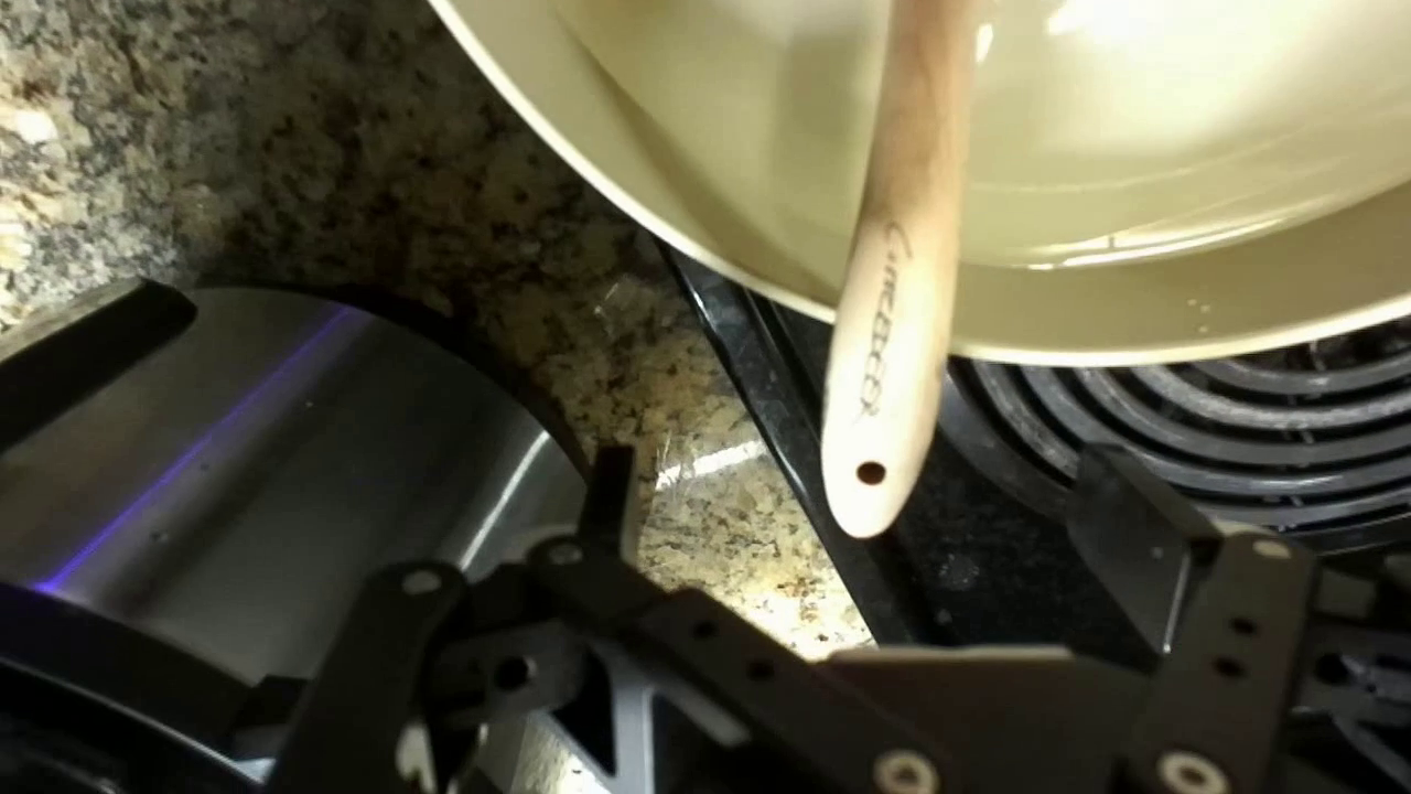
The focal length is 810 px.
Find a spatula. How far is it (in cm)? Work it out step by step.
Location: (892, 331)
Edges: (849, 260), (956, 274)
Span in pixels = √((956 − 849)² + (274 − 260)²) = 108 px
True span ≈ 2.0 cm
Distance from the camera = focal length × true span / span in pixels = 810 × 2.0 / 108 = 15.0 cm
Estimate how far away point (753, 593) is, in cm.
38.0
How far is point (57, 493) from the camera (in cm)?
18.7
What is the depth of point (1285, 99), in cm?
17.9
